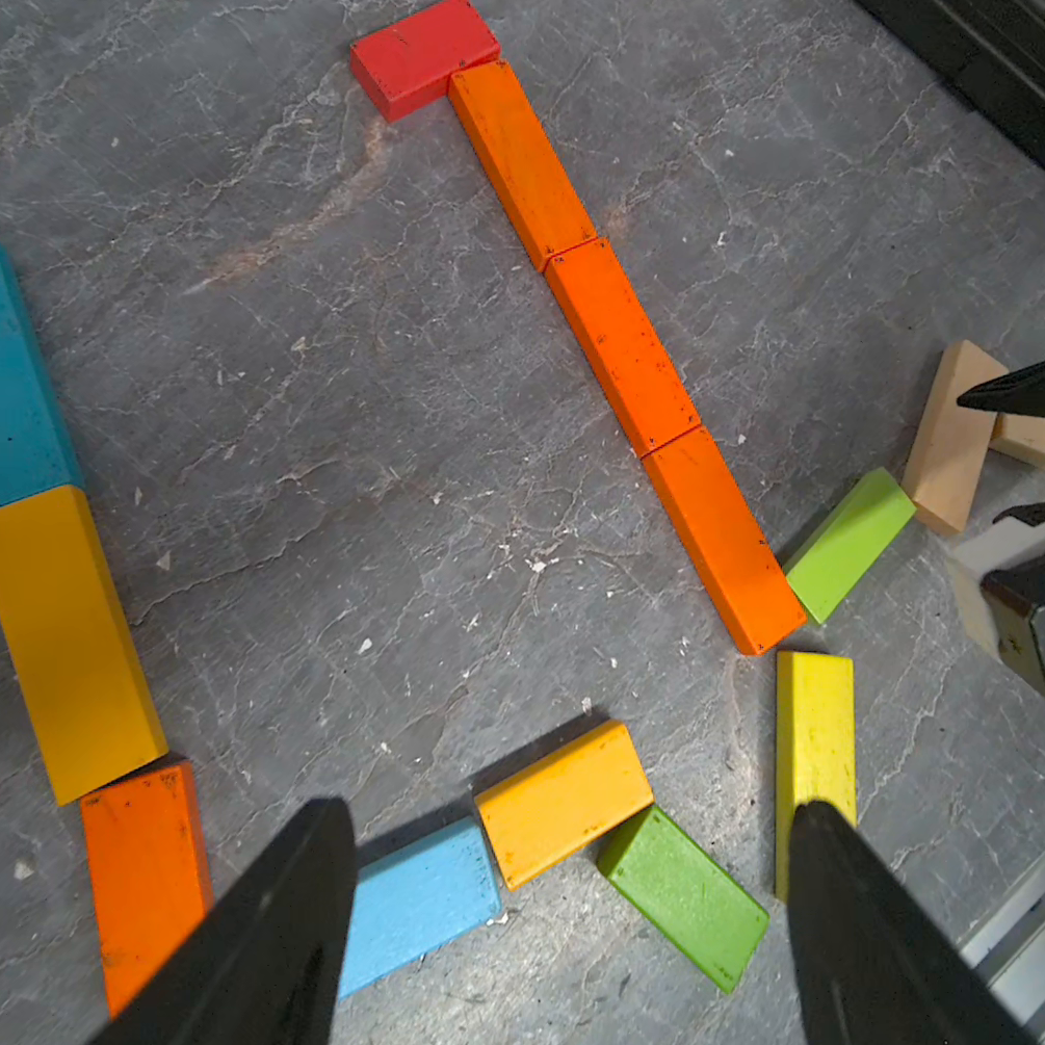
the red block at (407, 60) major axis length ... 63 millimeters
the red block at (407, 60) / the orange block at (719, 532) distance ... 232 millimeters
